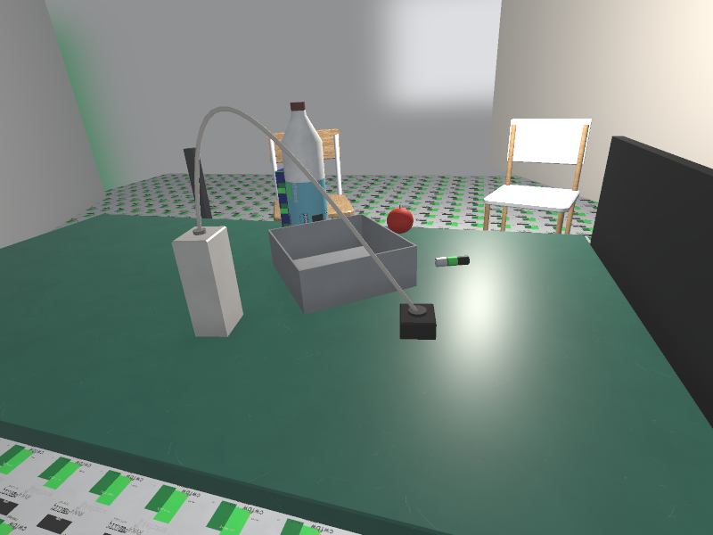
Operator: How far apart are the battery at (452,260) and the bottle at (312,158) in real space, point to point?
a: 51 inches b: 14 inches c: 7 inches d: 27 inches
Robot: b: 14 inches
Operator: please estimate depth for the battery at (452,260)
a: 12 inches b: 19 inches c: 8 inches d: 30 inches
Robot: d: 30 inches
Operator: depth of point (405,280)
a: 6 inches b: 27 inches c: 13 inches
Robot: b: 27 inches
